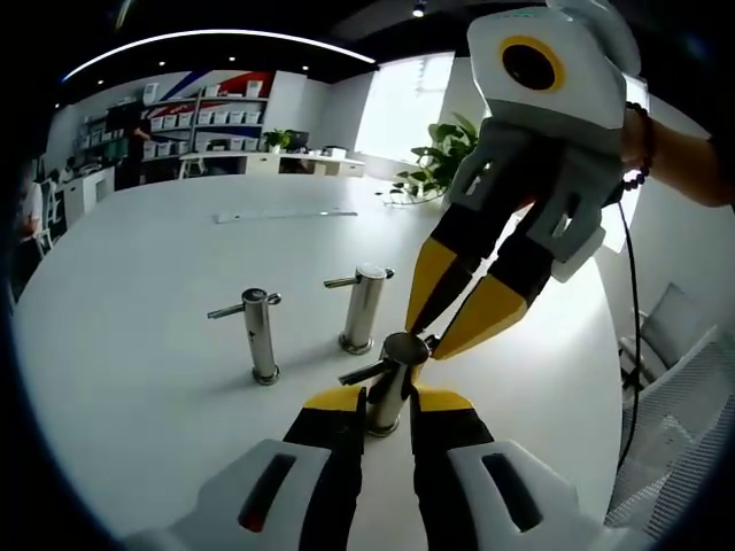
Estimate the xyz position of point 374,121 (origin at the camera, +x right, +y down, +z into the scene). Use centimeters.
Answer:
(-13.1, -284.8, 370.9)

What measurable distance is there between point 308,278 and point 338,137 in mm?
5296

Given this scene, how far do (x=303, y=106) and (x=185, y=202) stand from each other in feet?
18.429

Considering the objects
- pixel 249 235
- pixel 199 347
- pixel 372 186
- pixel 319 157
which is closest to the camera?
pixel 199 347

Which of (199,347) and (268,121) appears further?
(268,121)

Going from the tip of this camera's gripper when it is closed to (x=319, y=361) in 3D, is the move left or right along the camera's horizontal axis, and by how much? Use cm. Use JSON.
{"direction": "left", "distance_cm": 4.7}

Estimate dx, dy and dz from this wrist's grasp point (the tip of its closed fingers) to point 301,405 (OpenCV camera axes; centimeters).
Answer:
(-5.2, 1.7, 1.0)

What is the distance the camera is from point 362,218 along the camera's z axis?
0.498 m

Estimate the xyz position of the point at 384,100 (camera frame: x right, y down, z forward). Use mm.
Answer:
(33, -3167, 3455)

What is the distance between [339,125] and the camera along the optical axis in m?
4.409

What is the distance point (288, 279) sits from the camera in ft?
0.789

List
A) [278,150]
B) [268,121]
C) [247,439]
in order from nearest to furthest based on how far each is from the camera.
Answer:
[247,439] → [278,150] → [268,121]

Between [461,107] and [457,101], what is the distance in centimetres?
10.8

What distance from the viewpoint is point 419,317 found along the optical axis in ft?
0.379

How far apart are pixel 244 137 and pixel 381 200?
4980mm

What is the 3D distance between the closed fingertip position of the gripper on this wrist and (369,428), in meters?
0.028

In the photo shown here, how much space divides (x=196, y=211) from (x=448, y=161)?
70.2 cm

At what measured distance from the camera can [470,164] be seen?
0.375 feet

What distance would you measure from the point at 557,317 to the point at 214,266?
0.470m

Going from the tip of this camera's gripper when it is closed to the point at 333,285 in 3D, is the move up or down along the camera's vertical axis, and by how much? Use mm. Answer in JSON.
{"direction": "up", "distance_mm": 55}

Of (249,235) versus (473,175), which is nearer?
(473,175)

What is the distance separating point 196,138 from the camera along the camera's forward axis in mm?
3121

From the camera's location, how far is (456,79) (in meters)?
2.200

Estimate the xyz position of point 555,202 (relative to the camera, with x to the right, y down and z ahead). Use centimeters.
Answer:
(7.6, -3.4, 8.4)

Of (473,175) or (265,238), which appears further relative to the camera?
(265,238)

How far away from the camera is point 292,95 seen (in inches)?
157.59

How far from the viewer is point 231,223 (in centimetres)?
33.8
